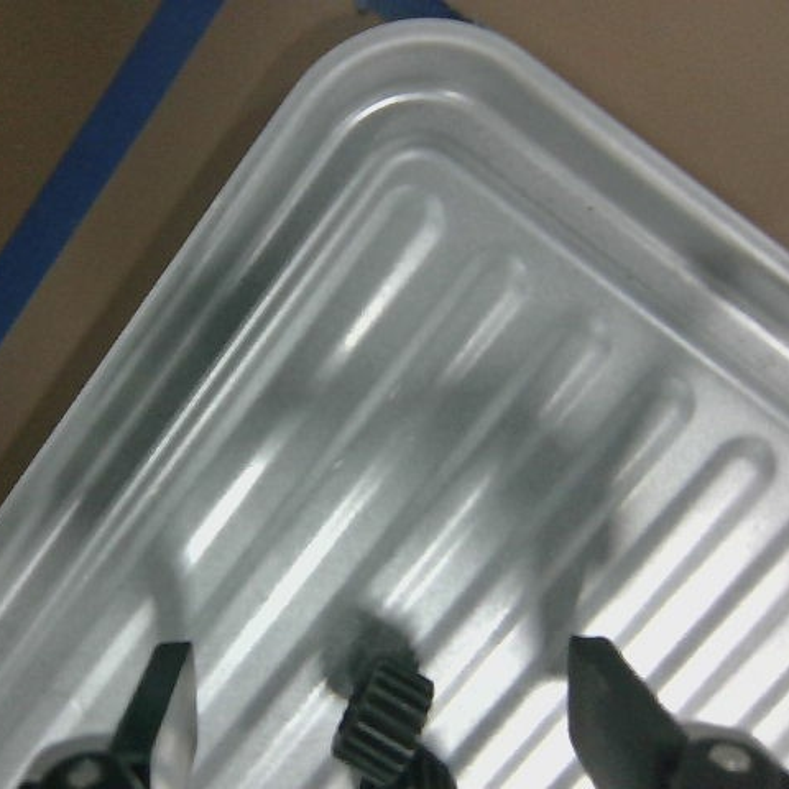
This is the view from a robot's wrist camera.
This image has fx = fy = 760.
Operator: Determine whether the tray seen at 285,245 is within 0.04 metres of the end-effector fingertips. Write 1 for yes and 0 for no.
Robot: 0
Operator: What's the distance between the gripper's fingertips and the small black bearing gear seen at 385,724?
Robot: Approximately 16 millimetres.
